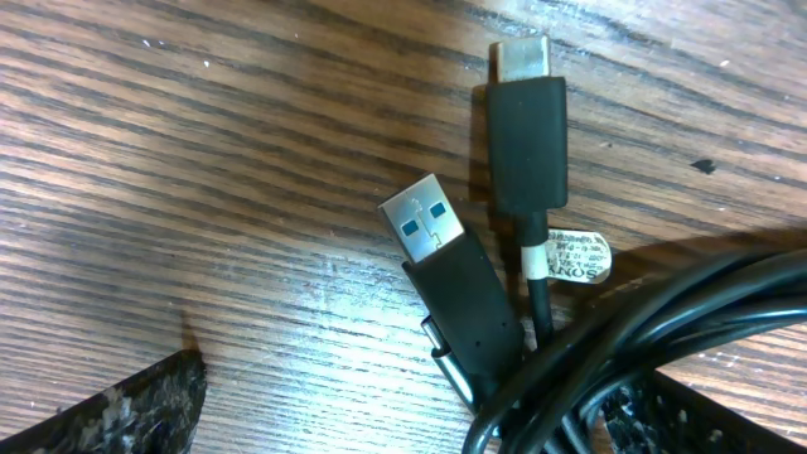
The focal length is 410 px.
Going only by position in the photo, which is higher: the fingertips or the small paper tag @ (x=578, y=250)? the small paper tag @ (x=578, y=250)
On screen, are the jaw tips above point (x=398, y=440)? yes
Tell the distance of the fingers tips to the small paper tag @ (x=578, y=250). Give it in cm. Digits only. 4.8
